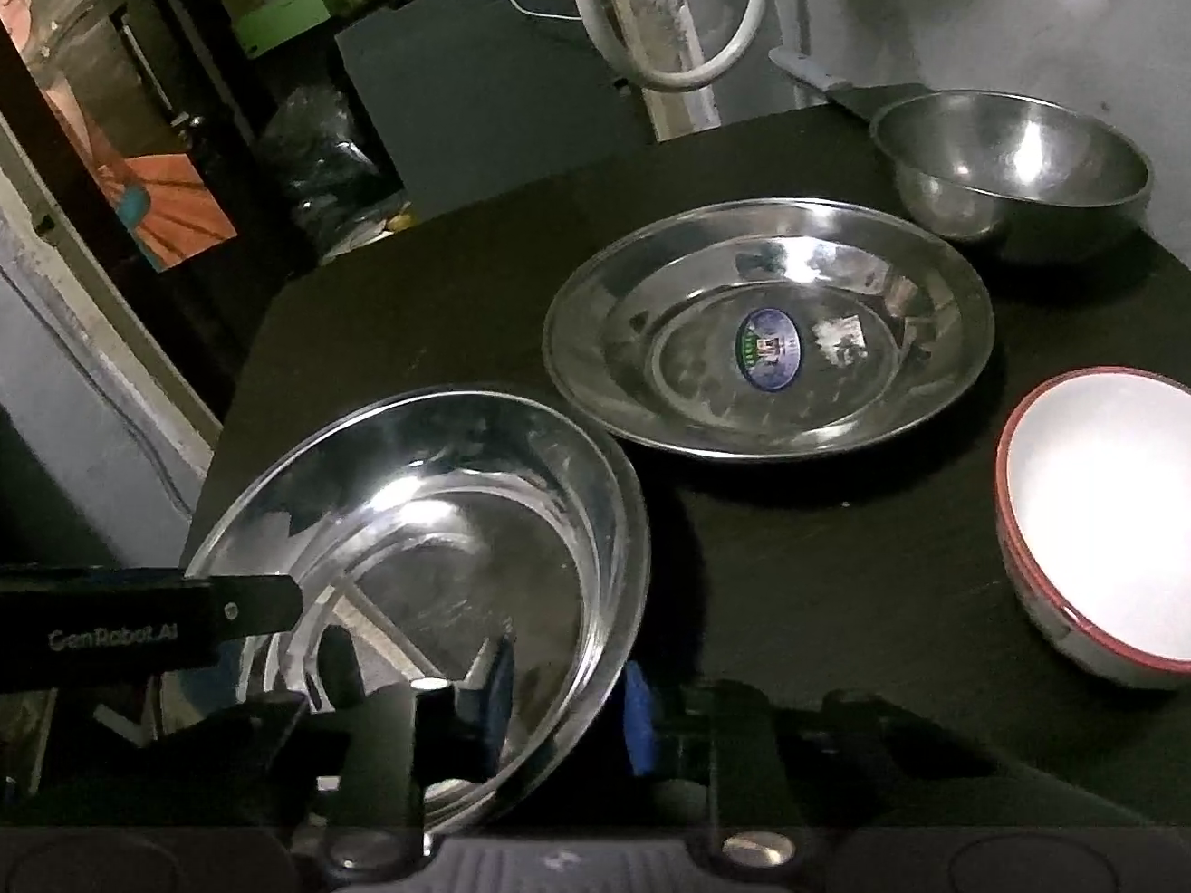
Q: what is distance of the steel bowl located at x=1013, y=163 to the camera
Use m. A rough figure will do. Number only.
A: 0.21
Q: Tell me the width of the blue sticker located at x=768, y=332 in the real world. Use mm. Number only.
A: 24
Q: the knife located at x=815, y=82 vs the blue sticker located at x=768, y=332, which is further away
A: knife
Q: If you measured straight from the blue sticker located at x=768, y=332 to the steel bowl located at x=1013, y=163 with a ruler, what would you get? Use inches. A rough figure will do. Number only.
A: 6
